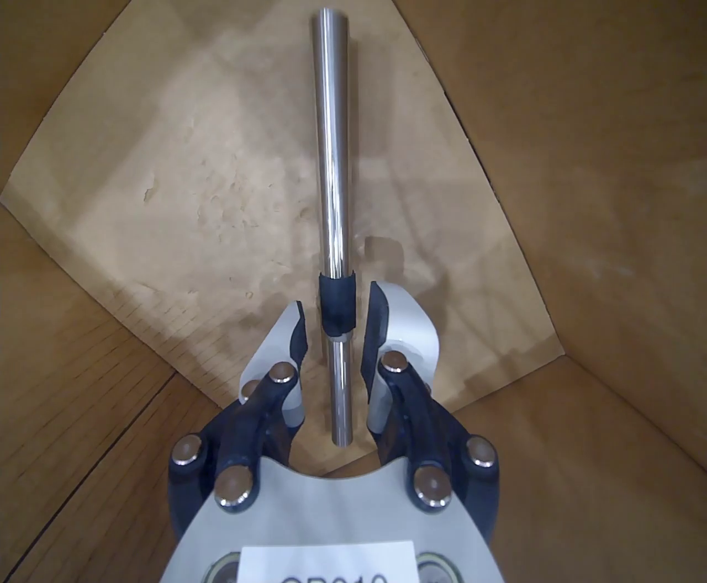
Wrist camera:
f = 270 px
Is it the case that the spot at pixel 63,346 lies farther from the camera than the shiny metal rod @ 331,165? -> Yes.
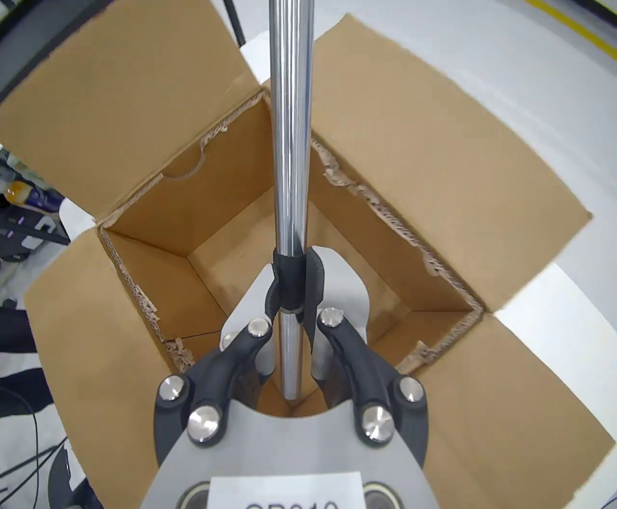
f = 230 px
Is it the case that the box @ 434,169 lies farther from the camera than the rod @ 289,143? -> Yes.
